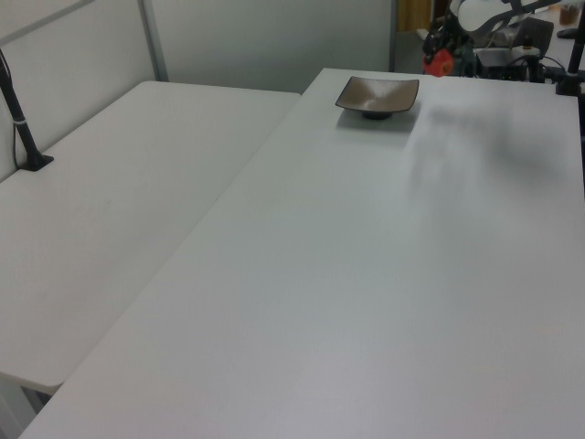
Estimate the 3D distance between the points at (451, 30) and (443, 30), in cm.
2.2
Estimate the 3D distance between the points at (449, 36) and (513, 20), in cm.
21.8
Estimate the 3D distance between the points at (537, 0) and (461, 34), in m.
0.317
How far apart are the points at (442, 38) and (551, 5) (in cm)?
36.4
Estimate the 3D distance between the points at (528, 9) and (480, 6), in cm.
10.6
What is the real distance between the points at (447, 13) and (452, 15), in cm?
1.4
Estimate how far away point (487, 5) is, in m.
1.153
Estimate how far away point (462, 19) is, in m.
1.206
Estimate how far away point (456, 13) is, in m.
1.331
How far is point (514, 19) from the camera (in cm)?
121.5
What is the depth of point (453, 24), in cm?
136.4
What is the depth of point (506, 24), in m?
1.215
